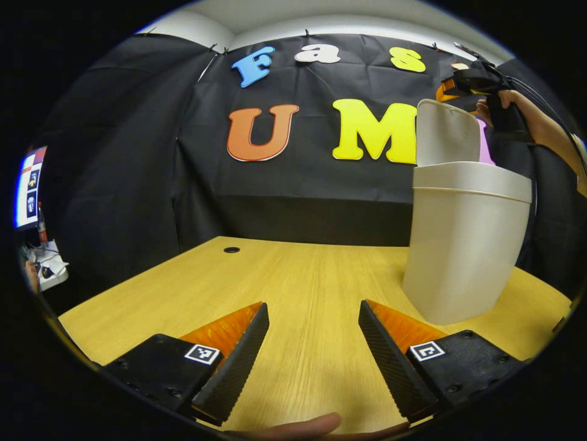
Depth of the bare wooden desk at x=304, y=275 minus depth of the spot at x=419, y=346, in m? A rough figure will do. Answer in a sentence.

Subtracting the depth of the spot at x=419, y=346 from that of the bare wooden desk at x=304, y=275 gives 0.37 metres.

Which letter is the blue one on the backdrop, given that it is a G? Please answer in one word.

F

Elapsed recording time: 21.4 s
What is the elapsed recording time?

21.4 seconds

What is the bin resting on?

The bin is resting on the wooden table.

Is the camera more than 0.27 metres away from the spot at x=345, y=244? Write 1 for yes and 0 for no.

1

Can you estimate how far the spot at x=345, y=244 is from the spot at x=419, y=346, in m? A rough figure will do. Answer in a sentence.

A straight line from the spot at x=419, y=346 to the spot at x=345, y=244 would be 0.63 metres long.

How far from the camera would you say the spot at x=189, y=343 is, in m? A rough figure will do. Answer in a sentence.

The depth of the spot at x=189, y=343 is 0.07 metres.

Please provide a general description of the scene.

The view shows a light wooden table in front of a black cloth backdrop decorated with large colourful letters. A pale bin with its lid raised stands on the right side, and two gripper jaws with orange and black parts extend into the foreground. A person's hand holds a dark device at the upper right.

